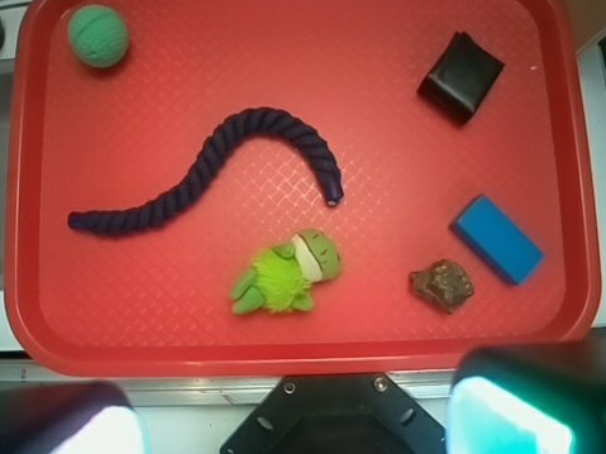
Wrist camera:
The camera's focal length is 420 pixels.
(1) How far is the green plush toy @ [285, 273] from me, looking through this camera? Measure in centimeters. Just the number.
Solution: 25.6
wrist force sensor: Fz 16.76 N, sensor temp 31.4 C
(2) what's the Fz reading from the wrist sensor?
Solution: 16.76 N
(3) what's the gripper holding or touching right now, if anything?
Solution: The gripper doesn't appear to be holding or touching anything.
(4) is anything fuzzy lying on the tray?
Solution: Yes, there's a fuzzy toy on the tray.
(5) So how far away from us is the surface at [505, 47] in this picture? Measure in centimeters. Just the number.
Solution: 31.0
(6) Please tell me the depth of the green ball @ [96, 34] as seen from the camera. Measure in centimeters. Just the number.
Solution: 28.4
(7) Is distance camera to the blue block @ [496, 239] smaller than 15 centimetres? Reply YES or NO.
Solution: NO
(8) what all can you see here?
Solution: A red tray with a green ball, a dark twisted rope, a black block-like object, a blue block, a brown rock-like lump and a green plush toy, plus parts of the gripper at the bottom edge.
